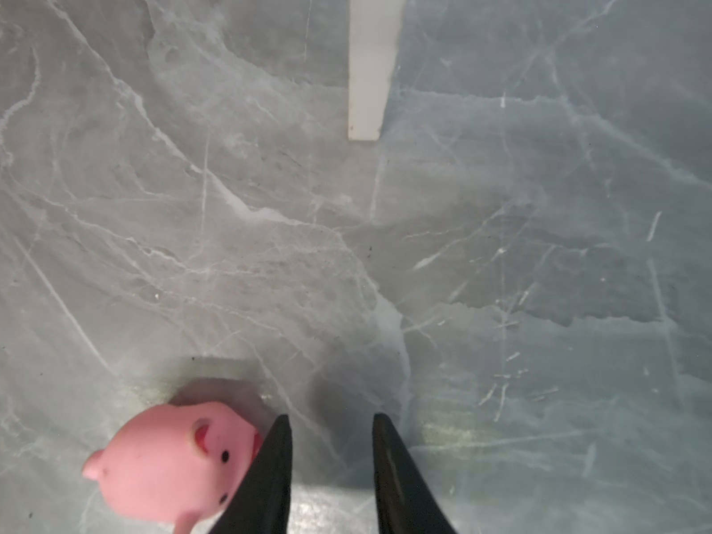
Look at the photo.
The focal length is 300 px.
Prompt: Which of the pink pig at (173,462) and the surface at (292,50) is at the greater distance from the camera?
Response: the surface at (292,50)

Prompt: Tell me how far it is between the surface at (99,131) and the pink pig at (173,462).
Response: ~0.122m

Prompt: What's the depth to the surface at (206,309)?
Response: ~0.112m

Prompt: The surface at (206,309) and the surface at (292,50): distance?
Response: ~0.105m

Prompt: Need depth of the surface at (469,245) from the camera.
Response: ~0.118m

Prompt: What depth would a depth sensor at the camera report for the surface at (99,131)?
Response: ~0.115m

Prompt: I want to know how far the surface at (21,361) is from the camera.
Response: ~0.107m

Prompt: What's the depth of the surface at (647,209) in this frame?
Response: ~0.122m

